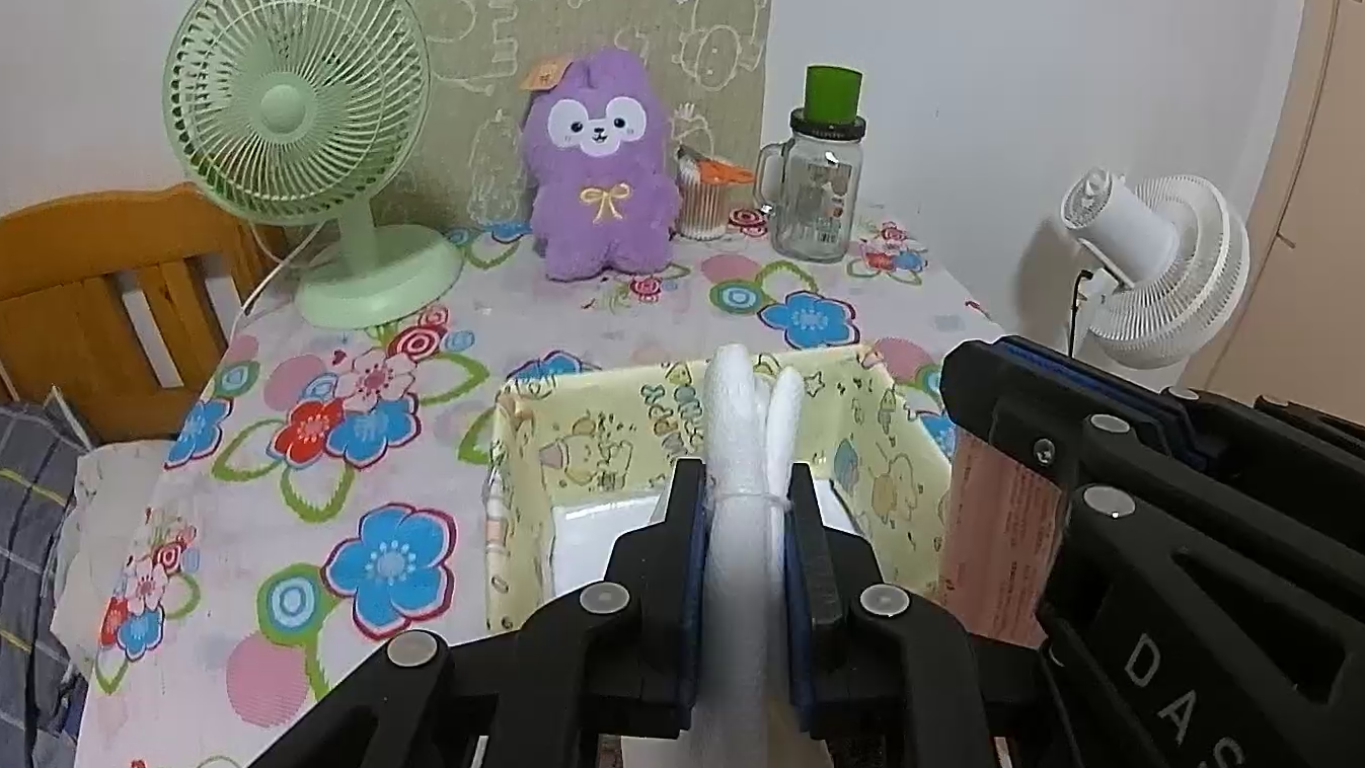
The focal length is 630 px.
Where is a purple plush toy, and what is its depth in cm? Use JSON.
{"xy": [596, 137], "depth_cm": 53.2}
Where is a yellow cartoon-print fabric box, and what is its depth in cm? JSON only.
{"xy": [574, 439], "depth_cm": 30.4}
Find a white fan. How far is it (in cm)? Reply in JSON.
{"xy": [1170, 242], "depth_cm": 67.4}
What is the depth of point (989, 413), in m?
0.12
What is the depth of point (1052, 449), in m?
0.10
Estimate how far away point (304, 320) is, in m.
0.47
